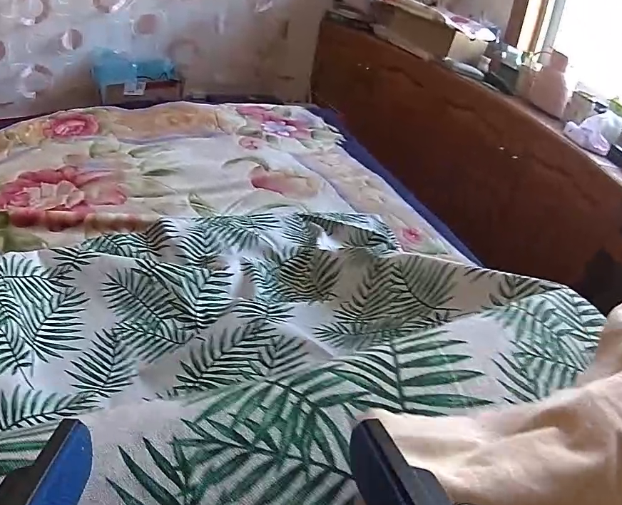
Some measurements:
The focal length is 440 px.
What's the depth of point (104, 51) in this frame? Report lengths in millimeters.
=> around 1435 mm
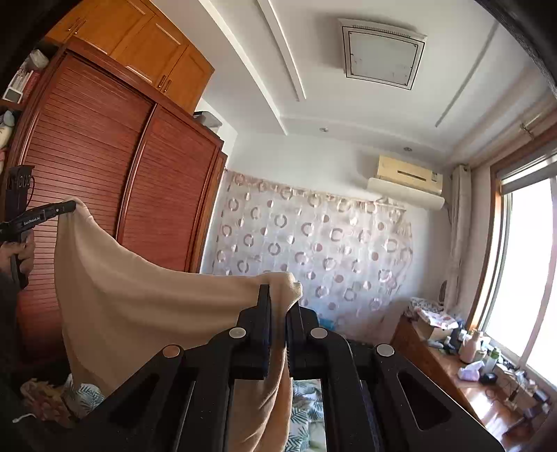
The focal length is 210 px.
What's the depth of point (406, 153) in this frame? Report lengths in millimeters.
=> around 2021 mm
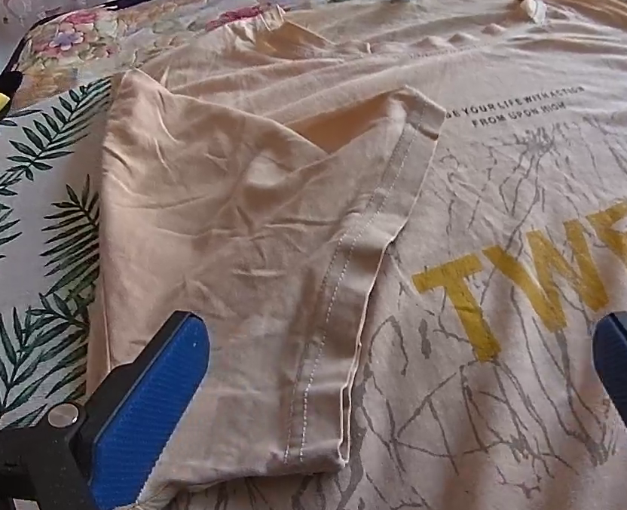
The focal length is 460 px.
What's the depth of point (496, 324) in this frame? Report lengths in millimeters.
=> around 154 mm
